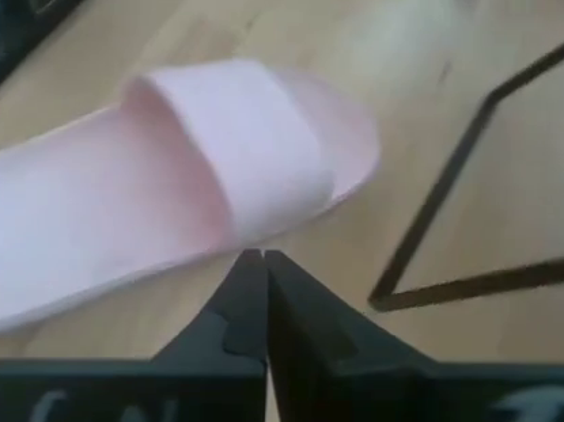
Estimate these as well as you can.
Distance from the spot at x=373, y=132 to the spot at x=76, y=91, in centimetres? around 17.0 centimetres
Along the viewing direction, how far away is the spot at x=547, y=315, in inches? around 12.1 inches
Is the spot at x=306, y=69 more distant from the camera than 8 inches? yes
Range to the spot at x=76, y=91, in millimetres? around 236 millimetres
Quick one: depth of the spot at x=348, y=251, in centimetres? around 26.8 centimetres
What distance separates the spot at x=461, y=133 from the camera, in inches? around 13.0 inches
